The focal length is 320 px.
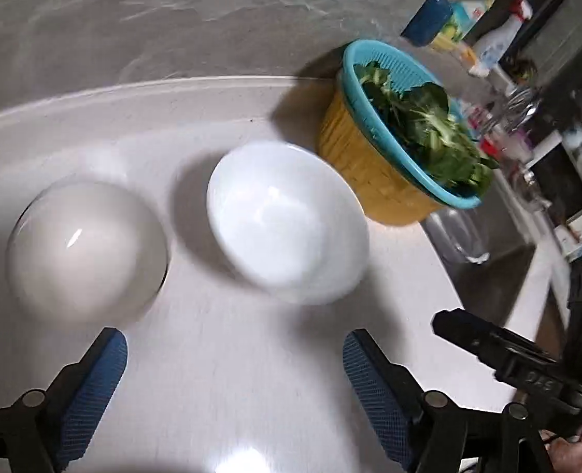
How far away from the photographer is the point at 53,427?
0.052 m

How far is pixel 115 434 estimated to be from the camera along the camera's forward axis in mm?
191

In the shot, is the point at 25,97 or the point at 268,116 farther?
the point at 268,116

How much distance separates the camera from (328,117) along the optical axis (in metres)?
0.466

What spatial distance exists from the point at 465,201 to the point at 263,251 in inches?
11.22

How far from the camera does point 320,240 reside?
0.335 m

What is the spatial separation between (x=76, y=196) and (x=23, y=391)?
174 millimetres

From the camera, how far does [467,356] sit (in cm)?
41.8

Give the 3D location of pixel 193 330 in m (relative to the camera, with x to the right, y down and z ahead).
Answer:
(-0.085, 0.084, 0.267)

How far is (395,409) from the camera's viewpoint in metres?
0.075

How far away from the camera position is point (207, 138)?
399mm

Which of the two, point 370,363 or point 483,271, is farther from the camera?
point 483,271

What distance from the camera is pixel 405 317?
1.255 feet

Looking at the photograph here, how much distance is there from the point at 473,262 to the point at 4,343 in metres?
1.097

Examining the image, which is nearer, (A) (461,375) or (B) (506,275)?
(A) (461,375)

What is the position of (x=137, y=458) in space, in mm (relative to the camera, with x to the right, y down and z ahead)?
(-114, 178, 189)

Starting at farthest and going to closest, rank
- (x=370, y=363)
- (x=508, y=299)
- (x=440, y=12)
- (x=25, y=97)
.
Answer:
(x=508, y=299), (x=440, y=12), (x=25, y=97), (x=370, y=363)

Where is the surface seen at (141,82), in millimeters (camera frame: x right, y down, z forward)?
(-156, -173, 296)

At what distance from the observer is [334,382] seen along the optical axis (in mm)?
306

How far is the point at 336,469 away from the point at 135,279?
273 millimetres

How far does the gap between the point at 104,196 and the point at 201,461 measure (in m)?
0.239

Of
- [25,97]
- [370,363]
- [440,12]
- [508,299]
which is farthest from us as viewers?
[508,299]

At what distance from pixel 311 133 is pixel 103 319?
1.374 ft
